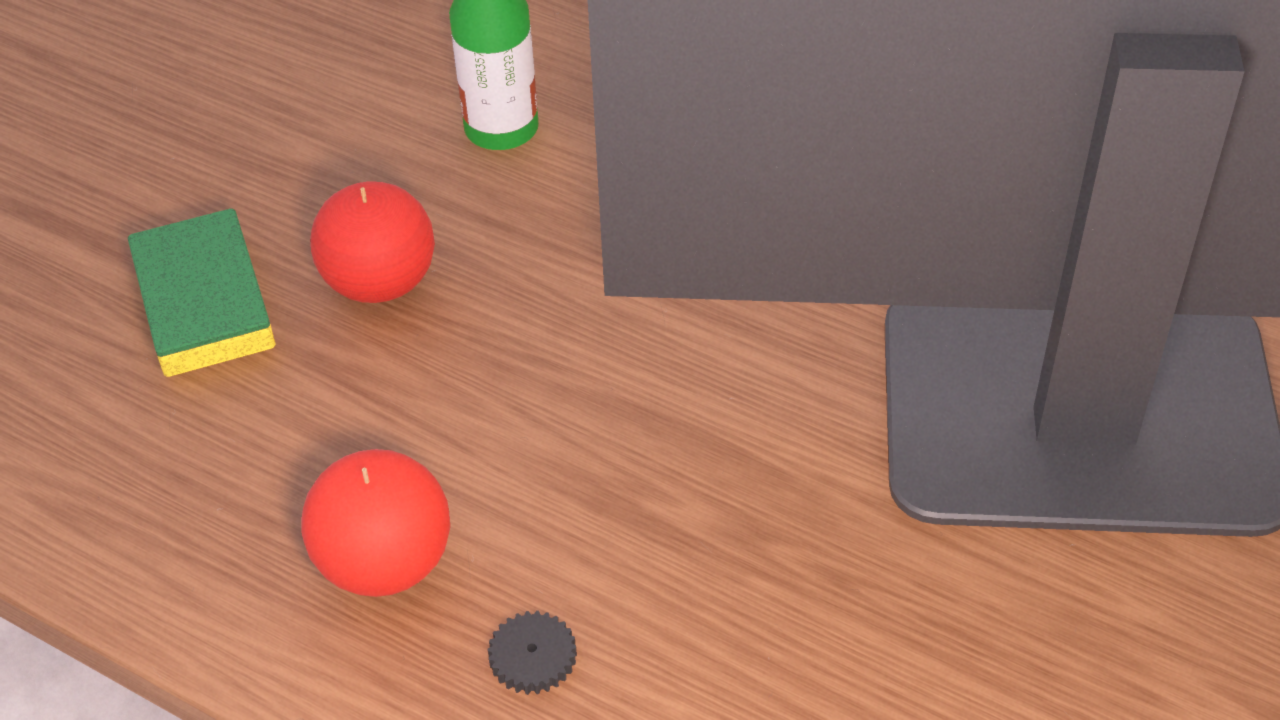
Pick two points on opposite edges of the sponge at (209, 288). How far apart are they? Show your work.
Physical size ≈ 6.7 cm
Endpoints: (144, 306), (255, 276)
Size in pixels = √((255 − 144)² + (306 − 276)²) = 115 px
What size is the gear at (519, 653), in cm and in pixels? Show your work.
Physical size ≈ 4.6 cm
Endpoints: (488, 653), (576, 653)
Size in pixels = 576 − 488 = 88 px
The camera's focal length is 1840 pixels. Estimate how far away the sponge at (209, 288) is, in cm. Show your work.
Distance from the camera = focal length × physical size ÷ size in pixels = 1840 × 6.7 ÷ 115 = 107.2 cm
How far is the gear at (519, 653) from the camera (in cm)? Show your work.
Distance from the camera = focal length × physical size ÷ size in pixels = 1840 × 4.6 ÷ 88 = 96.2 cm
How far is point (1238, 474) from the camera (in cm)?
101.1
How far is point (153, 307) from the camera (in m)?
1.093
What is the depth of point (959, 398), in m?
1.052
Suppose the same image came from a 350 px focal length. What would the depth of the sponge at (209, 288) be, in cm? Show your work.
Distance from the camera = focal length × physical size ÷ size in pixels = 350 × 6.7 ÷ 115 = 20.4 cm
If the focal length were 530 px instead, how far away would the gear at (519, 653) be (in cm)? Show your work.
Distance from the camera = focal length × physical size ÷ size in pixels = 530 × 4.6 ÷ 88 = 27.7 cm
